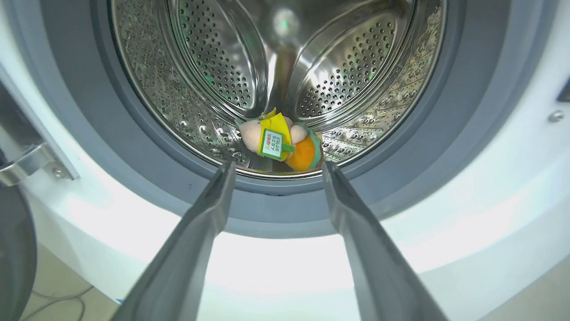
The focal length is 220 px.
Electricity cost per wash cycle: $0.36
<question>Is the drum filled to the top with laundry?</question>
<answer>No, it's mostly empty.</answer>
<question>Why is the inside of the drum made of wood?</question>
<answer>It isn't wood; it's shiny metal.</answer>
<question>Need to know the nearer one: the surface at 509,44 or the spot at pixel 285,142. Format: JSON</question>
<answer>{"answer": "surface at 509,44"}</answer>
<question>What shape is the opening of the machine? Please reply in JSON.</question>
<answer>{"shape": "round"}</answer>
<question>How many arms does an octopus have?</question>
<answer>An octopus has eight arms.</answer>
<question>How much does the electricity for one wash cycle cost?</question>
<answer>The electricity for one wash cycle costs $0.36.</answer>
<question>Depth of the washing machine at pixel 490,187 from the viewer? Use centimetres. No need to be exact. Format: JSON</question>
<answer>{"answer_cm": 19}</answer>
